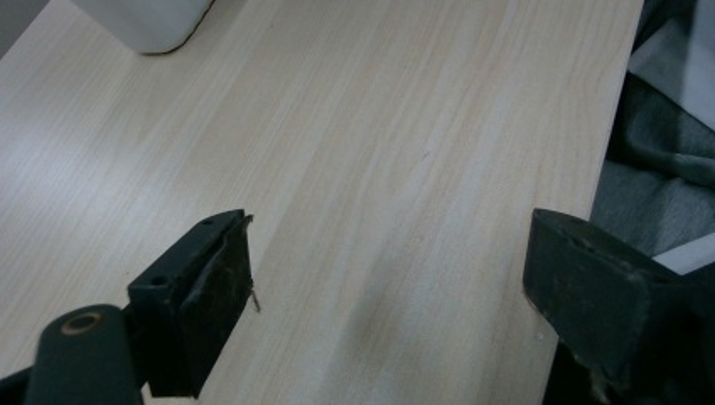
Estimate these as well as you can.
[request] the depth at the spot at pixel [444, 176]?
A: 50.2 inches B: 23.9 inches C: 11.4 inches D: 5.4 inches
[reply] D
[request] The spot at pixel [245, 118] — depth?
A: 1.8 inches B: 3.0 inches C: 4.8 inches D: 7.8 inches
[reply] D
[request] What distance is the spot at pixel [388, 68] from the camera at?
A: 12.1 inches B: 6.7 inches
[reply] B
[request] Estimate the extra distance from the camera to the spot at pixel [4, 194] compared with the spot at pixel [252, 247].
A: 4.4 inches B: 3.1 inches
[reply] A
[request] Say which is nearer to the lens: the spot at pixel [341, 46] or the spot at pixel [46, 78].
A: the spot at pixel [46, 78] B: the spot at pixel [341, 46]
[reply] B
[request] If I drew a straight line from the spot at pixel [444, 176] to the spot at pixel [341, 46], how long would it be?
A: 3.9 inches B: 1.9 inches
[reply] A
